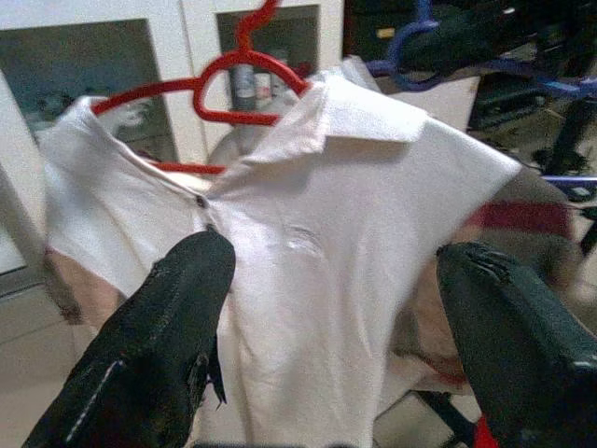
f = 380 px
Question: Guess how far pixel <474, 48> is from the lens. Round it.
Answer: About 10 inches.

Question: Give me the range from the camera to the white shirt at <317, 244>. Round it.
Answer: About 11 inches.

Question: Judging by depth only, is pixel <373, 292> nearer to the viewer than pixel <200, 385>?
Answer: No.

Question: Give me the range from the camera to pixel <190, 408>. Round it.
Answer: About 3 inches.

Question: How much more remote from the camera is pixel <348, 319> than pixel <517, 408>? Round it.
Answer: About 9 inches.

Question: What is the Euclidean distance between the white shirt at <317, 244> and pixel <200, 385>? Round it.
Answer: About 8 inches.

Question: What's the distance from my viewpoint to pixel <436, 400>? Round it.
Answer: About 36 inches.

